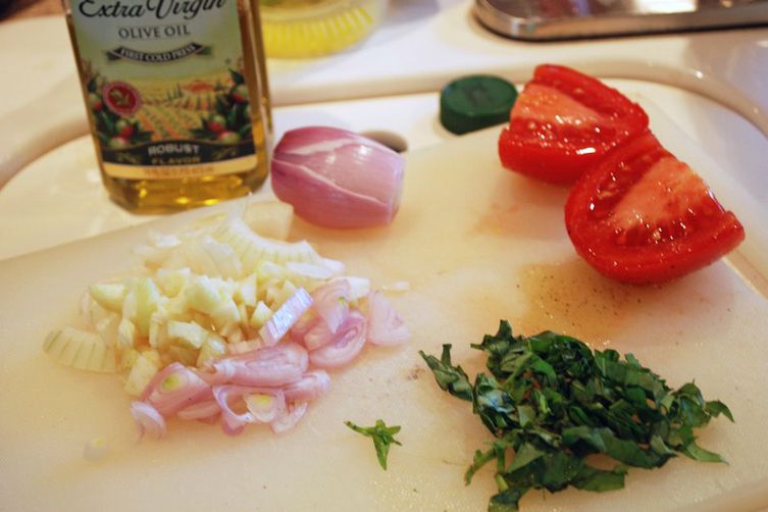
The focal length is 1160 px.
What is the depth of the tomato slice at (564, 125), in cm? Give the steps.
Opposite edges: (533, 73), (646, 130)
True size ≈ 4.8 cm
Apparent size = √((646 − 533)² + (130 − 73)²) = 127 px
Distance = focal length × true size ÷ apparent size = 1160 × 4.8 ÷ 127 = 43.8 cm
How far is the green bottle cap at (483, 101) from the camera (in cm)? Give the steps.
Opposite edges: (439, 98), (516, 98)
True size ≈ 3.3 cm
Apparent size = 516 − 439 = 77 px
Distance = focal length × true size ÷ apparent size = 1160 × 3.3 ÷ 77 = 49.7 cm
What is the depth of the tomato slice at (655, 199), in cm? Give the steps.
Opposite edges: (607, 155), (708, 265)
True size ≈ 5.1 cm
Apparent size = √((708 − 607)² + (265 − 155)²) = 149 px
Distance = focal length × true size ÷ apparent size = 1160 × 5.1 ÷ 149 = 39.7 cm
